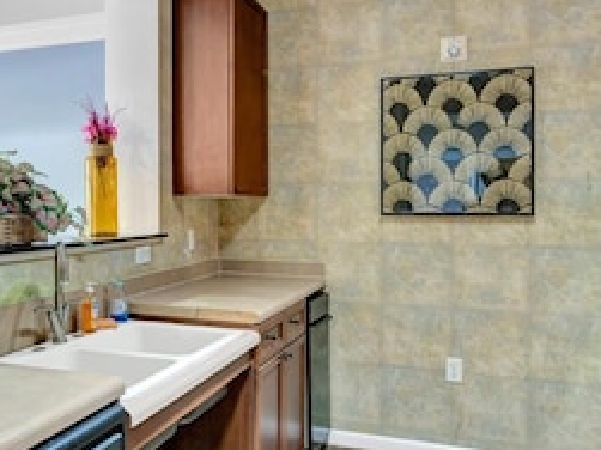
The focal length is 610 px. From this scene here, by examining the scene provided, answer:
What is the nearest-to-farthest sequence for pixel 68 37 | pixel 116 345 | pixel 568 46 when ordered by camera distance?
1. pixel 116 345
2. pixel 568 46
3. pixel 68 37

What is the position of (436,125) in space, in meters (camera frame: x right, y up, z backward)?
(0.67, 0.52, -3.21)

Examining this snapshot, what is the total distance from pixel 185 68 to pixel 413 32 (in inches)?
47.5

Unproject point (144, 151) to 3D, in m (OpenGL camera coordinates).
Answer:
(-0.75, 0.35, -2.81)

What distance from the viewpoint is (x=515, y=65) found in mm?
3120

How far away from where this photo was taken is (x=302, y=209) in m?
3.43

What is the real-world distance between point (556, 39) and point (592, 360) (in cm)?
153

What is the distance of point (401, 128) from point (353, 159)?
0.97 ft

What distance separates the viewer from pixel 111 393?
1.36 metres

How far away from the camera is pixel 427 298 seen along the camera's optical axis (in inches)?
130

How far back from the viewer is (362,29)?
3.30 metres

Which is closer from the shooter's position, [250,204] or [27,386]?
[27,386]

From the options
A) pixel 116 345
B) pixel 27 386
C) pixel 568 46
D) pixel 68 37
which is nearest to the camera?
pixel 27 386

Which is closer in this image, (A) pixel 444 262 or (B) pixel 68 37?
(A) pixel 444 262

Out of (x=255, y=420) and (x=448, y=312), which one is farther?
(x=448, y=312)

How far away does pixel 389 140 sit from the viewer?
3.27 m

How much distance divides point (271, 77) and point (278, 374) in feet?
5.52

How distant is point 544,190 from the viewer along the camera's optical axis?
3130 mm

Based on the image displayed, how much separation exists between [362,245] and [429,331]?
0.55 m

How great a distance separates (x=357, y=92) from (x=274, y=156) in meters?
0.58

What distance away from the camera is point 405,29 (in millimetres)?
3246

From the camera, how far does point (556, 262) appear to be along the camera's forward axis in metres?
3.14

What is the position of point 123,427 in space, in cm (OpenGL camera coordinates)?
(-42, -47, -141)
